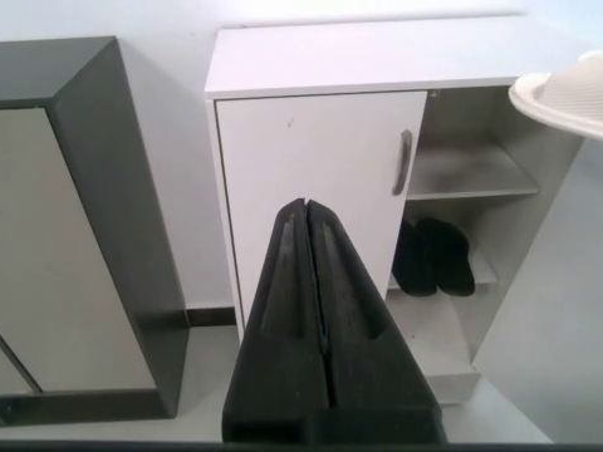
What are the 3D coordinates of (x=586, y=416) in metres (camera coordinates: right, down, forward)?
(0.439, 0.296, 0.672)

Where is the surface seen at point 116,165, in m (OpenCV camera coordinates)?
(-0.290, -0.095, 0.631)

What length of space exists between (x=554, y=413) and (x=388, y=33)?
682 mm

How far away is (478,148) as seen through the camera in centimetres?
75.3

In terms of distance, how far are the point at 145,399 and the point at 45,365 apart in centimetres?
21.3

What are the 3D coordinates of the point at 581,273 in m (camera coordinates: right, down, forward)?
(0.389, 0.066, 0.608)

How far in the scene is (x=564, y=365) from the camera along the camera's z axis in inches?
26.71

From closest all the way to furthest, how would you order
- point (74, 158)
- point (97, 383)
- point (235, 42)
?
point (74, 158) < point (235, 42) < point (97, 383)

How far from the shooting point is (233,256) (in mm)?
614

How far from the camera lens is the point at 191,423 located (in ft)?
3.028

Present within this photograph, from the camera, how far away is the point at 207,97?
0.461m

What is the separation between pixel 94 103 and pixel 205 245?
0.454m

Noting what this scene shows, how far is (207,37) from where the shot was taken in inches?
26.56

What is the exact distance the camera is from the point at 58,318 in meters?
0.670

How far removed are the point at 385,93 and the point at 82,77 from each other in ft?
1.255

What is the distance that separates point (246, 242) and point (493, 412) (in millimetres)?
750

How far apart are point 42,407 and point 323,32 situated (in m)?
0.957

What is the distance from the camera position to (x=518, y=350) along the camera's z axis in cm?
75.7

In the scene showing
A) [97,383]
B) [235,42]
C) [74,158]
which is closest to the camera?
[74,158]

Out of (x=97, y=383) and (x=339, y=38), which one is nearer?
(x=339, y=38)

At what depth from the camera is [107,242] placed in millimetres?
589

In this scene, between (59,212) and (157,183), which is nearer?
(59,212)
